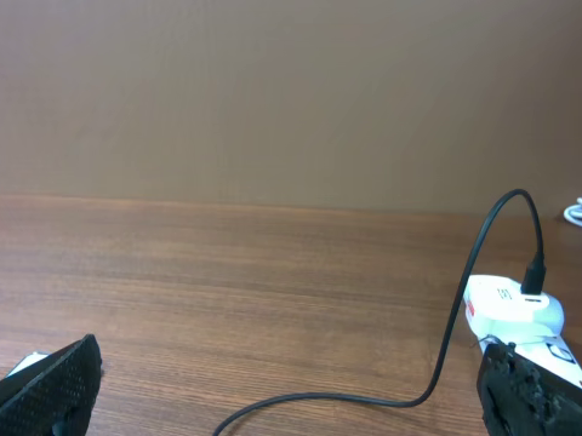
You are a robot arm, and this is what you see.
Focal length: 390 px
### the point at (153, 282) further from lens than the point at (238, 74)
No.

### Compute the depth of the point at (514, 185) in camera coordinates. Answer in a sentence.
The depth is 23.1 inches.

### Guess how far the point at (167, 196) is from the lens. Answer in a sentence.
I'd estimate 26.9 inches.

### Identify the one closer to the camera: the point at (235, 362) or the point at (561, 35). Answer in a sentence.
I'd say the point at (235, 362).

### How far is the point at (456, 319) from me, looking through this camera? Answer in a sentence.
It's roughly 15.5 inches from the lens.

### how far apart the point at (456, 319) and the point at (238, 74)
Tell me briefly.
Best guess: 17.2 inches.

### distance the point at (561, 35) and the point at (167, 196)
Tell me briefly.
About 24.5 inches apart.

